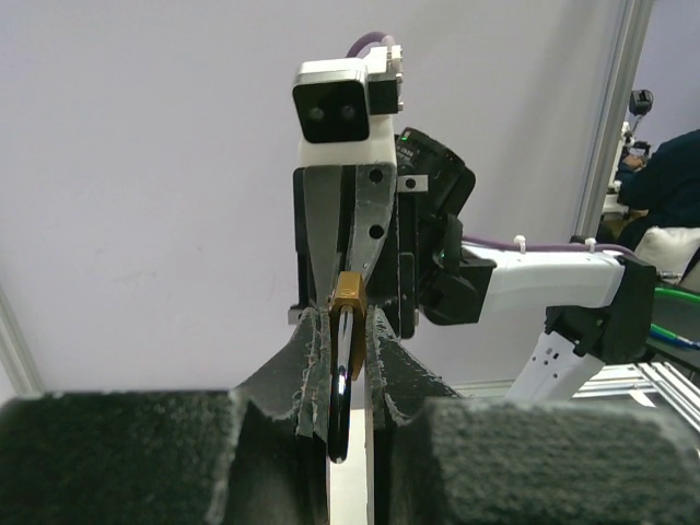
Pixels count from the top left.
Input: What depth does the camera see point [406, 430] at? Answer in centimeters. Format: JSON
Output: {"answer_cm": 4.3}
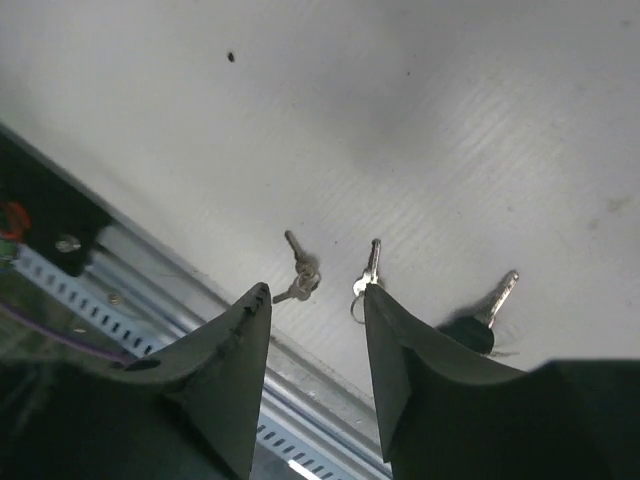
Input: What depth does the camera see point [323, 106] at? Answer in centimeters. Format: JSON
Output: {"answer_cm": 20.3}
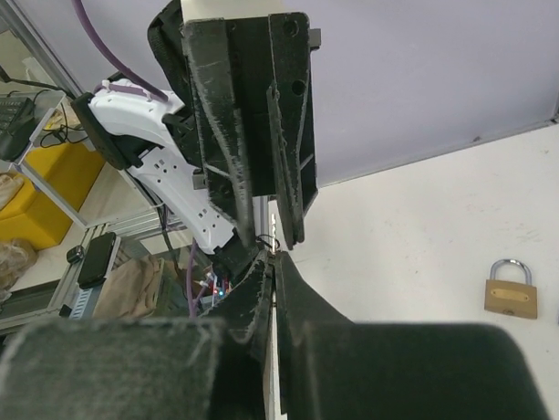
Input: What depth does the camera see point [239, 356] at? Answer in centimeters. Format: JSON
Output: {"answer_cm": 4.3}
